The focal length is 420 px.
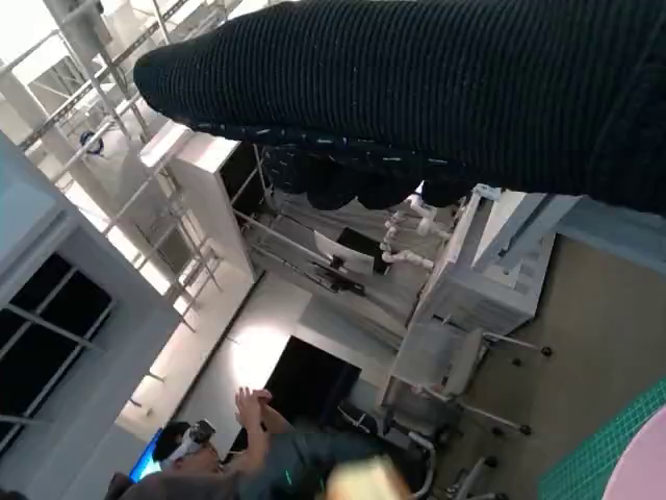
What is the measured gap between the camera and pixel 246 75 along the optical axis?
0.08m

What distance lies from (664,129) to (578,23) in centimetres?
1.8

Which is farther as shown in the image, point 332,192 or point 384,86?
point 332,192

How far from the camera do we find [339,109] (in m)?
0.07

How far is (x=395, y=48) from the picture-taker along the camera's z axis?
68 millimetres

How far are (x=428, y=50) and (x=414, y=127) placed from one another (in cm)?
1.2

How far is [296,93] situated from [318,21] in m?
0.01

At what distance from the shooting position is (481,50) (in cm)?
6.3

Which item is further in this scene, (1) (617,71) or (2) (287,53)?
(2) (287,53)

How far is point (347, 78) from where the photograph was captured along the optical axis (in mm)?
71

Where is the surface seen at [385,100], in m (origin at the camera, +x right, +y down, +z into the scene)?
(0.009, -0.025, 0.070)

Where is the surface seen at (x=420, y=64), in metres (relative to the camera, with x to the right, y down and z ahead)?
(0.014, -0.029, 0.066)

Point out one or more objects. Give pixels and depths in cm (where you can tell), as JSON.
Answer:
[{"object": "glove", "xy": [437, 93], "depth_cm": 6.7}, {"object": "person", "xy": [261, 452]}]

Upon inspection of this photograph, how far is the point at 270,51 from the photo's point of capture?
7.6 cm

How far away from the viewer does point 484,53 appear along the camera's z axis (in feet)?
0.20

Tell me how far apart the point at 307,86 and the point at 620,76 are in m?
0.05

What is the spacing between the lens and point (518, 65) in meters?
0.06
